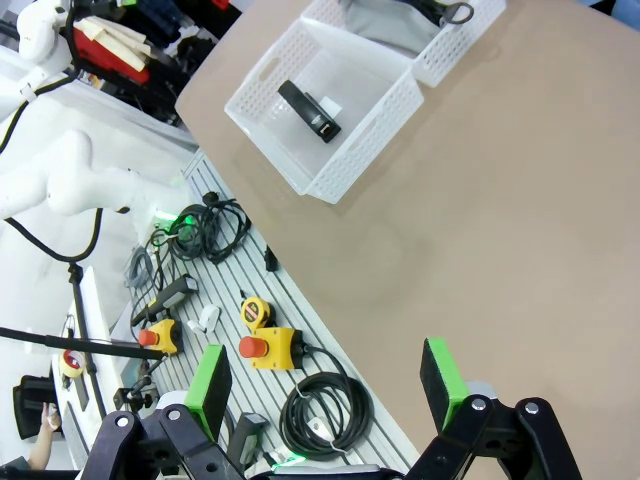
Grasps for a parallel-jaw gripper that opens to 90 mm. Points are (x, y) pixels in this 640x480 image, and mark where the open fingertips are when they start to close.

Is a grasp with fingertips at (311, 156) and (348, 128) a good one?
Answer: No

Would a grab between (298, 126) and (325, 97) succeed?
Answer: Yes

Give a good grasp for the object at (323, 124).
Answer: [[299, 122], [321, 99]]

